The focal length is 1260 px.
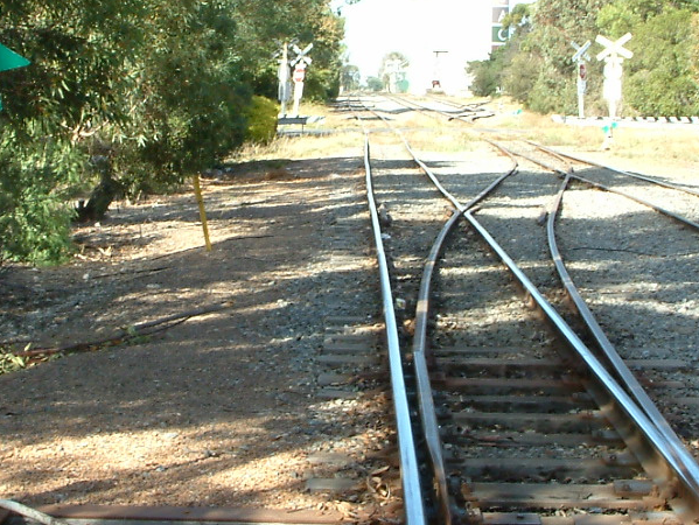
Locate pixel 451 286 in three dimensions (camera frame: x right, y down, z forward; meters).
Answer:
(0.93, 0.22, 11.55)

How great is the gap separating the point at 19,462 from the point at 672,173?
21688mm

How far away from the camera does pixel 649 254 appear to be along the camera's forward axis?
13.8 meters

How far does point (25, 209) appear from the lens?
1353 centimetres

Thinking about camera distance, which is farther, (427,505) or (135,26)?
(135,26)

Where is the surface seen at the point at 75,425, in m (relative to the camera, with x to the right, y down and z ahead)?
(-1.59, 0.94, 7.29)

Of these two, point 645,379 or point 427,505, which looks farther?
point 645,379

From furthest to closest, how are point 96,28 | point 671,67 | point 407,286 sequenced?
1. point 671,67
2. point 407,286
3. point 96,28

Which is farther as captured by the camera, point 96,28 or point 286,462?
point 96,28

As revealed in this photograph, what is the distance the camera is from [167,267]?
1419 cm

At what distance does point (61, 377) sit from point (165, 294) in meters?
3.65

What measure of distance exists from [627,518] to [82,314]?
721 centimetres

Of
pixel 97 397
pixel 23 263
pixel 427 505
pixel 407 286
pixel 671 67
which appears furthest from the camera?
pixel 671 67

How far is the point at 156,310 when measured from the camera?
11.4m

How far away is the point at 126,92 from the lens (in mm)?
17109

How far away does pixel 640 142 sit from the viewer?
36.9 metres

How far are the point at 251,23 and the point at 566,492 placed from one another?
27.3 m

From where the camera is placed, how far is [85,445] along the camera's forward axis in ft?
22.4

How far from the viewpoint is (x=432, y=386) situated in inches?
304

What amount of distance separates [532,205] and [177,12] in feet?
19.7

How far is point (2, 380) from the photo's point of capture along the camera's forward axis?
8.67 meters

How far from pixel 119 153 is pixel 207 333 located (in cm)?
949

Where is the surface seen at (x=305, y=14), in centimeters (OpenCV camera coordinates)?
(-160, -896, 4538)
